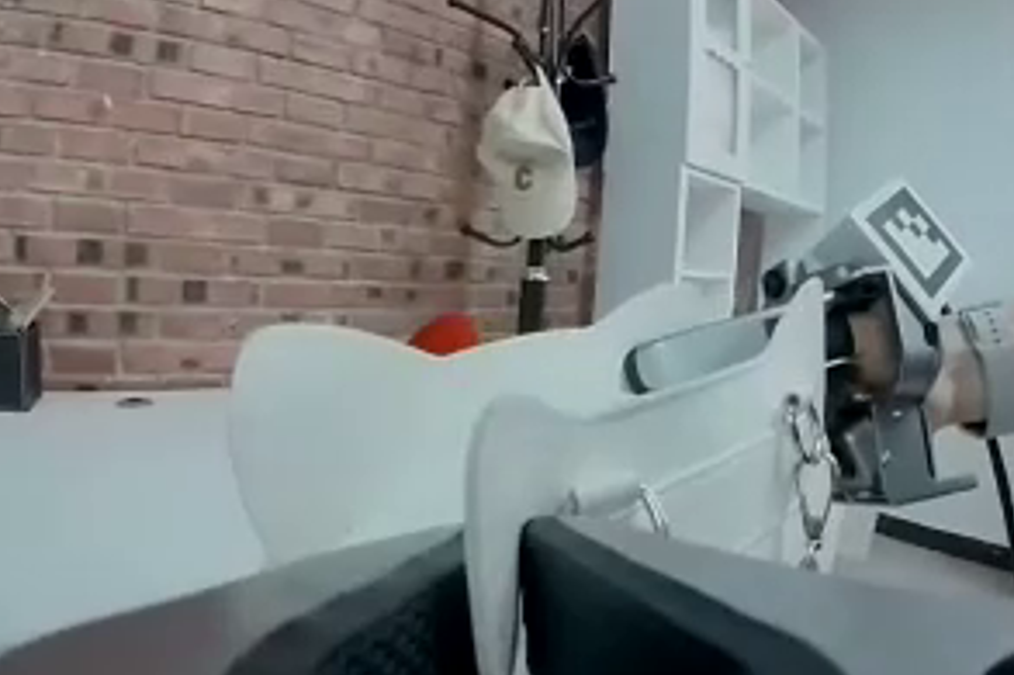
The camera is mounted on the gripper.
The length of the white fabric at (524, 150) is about 0.263 m.
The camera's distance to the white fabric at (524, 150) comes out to 0.878 m.
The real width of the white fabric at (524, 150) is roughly 0.161 m.
